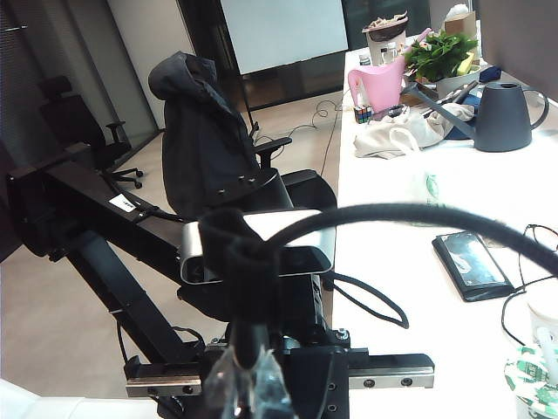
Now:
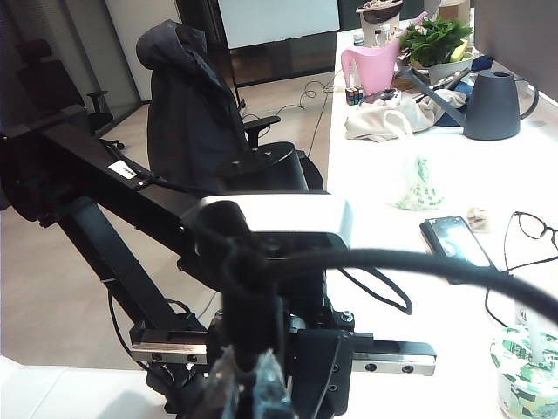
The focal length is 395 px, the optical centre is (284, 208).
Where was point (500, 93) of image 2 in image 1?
[507, 104]
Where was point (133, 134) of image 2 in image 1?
[152, 162]
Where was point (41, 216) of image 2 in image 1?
[50, 251]
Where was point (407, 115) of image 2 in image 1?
[415, 131]
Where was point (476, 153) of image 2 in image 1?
[488, 165]
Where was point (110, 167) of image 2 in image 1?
[110, 201]
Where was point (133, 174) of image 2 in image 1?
[133, 207]
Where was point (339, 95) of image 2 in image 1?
[348, 114]
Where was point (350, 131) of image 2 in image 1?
[359, 149]
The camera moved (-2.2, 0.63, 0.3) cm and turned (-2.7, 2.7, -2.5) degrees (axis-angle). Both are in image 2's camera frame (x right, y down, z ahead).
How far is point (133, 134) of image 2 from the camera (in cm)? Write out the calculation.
In image 1: (152, 162)
Lens distortion: small
Corrected for the turn = (152, 162) rotated by (2.7, -2.7, 2.5) degrees = (133, 136)
Parallax in y = 136 − 134 = 2 px, too small to triangulate
Depth ≈ 435.7 cm
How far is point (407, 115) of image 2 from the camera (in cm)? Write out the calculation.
In image 1: (415, 131)
Lens distortion: small
Corrected for the turn = (415, 131) rotated by (2.7, -2.7, 2.5) degrees = (399, 118)
Parallax in x = 399 − 407 = -8 px, too small to triangulate
Depth ≈ 123.3 cm
